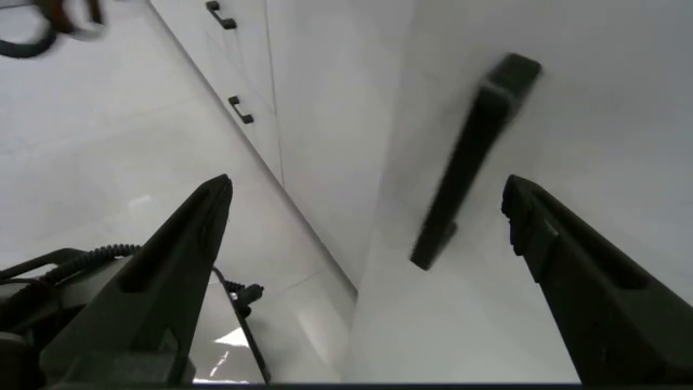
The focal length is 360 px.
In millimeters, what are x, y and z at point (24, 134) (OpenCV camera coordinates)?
(-993, -188, 1104)

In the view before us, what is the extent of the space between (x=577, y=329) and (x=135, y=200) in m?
1.028

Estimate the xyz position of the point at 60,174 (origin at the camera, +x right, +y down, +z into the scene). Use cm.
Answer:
(-79.2, -5.6, 99.1)

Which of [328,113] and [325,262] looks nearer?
[328,113]

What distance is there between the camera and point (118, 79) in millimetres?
1242

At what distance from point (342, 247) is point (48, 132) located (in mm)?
1072

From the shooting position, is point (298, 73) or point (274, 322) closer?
point (298, 73)

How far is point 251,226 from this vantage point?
87.8 centimetres

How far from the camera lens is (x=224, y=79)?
899mm

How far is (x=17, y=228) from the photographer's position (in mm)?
893

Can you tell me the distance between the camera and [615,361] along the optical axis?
2.79 inches

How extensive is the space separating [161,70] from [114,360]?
4.639 feet

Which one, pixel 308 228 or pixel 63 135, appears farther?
pixel 63 135

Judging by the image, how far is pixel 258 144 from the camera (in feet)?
2.836

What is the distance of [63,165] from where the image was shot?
3.314 feet

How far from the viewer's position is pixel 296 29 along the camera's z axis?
0.447 m

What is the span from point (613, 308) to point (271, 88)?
617 millimetres

